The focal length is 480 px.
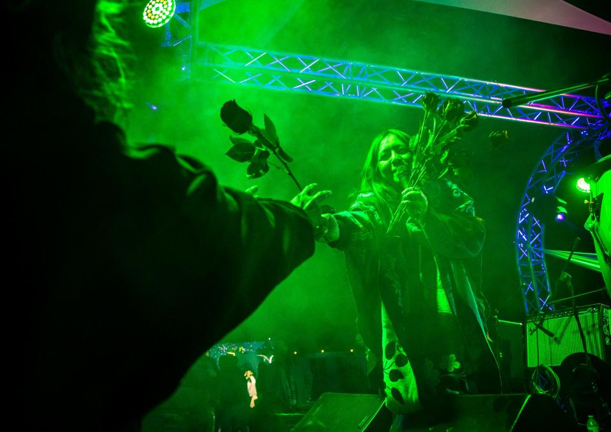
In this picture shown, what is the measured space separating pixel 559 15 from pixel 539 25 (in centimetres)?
45

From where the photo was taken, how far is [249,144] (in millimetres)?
1848

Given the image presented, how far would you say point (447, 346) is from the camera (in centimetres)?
258

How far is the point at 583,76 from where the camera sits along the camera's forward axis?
6852mm

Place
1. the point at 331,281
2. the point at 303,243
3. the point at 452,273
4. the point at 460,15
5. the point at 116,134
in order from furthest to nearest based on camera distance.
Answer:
the point at 331,281 → the point at 460,15 → the point at 452,273 → the point at 303,243 → the point at 116,134

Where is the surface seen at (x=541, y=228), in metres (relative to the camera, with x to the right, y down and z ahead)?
(3.85, 0.20, 7.78)

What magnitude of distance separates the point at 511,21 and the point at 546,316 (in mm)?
3904

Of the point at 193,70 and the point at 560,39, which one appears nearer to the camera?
the point at 193,70

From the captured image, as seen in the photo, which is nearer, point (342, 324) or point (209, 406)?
point (209, 406)

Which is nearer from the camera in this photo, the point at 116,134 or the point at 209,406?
the point at 116,134

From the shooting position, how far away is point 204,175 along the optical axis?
3.22ft

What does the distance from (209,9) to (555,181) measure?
18.6 ft

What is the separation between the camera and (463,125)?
247cm

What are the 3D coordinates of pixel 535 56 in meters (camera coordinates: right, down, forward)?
(3.24, -2.25, 6.71)

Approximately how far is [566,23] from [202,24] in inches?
181

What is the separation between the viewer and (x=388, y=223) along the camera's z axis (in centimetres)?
294

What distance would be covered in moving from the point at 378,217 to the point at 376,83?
3.38 meters

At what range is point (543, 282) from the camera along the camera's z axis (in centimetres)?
762

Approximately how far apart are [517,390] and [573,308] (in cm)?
143

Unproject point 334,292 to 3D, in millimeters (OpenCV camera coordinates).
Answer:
(544, 1449, 9031)

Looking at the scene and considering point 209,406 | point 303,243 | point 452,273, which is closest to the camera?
point 303,243

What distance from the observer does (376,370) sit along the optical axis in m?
2.80

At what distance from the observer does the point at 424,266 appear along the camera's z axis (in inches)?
112
